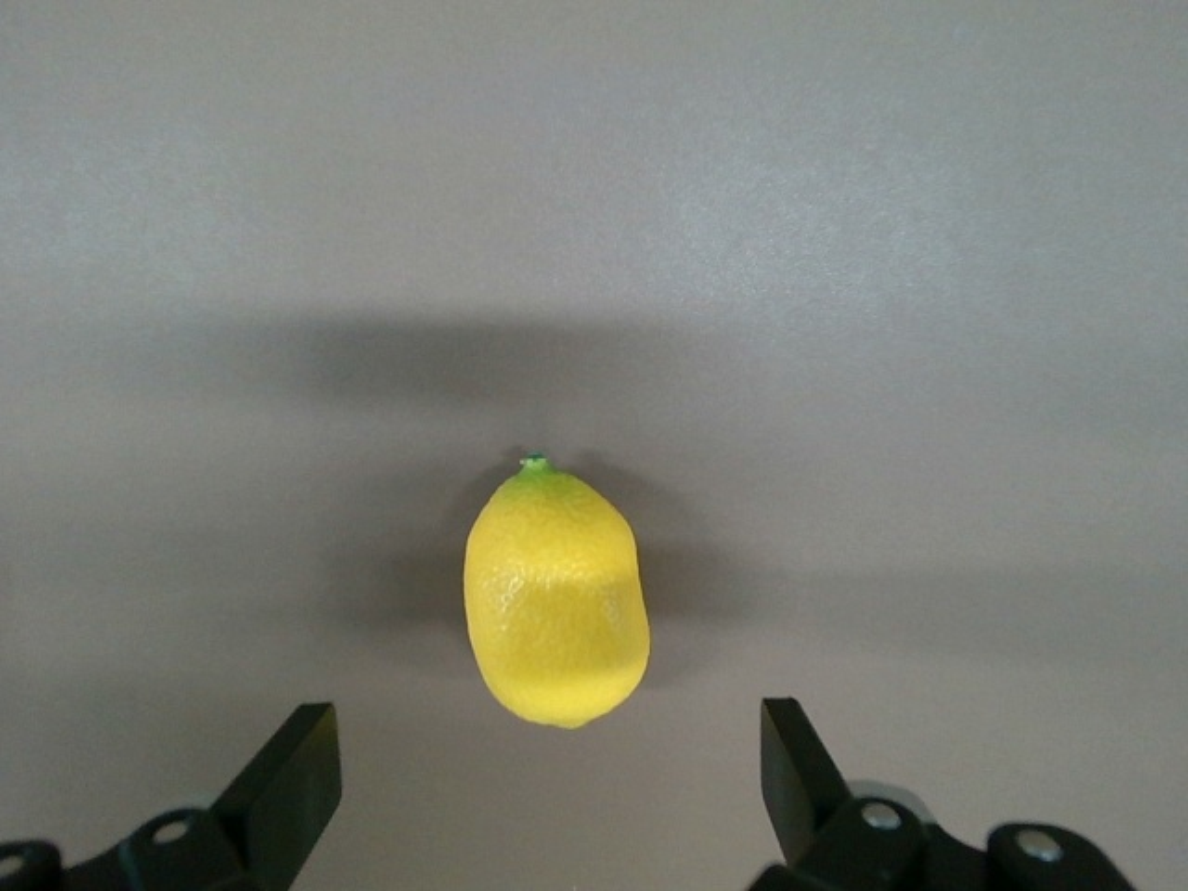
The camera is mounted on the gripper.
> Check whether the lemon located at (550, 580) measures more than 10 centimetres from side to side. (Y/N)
N
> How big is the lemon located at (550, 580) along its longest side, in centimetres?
9 centimetres
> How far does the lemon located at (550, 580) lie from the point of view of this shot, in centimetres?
22 centimetres
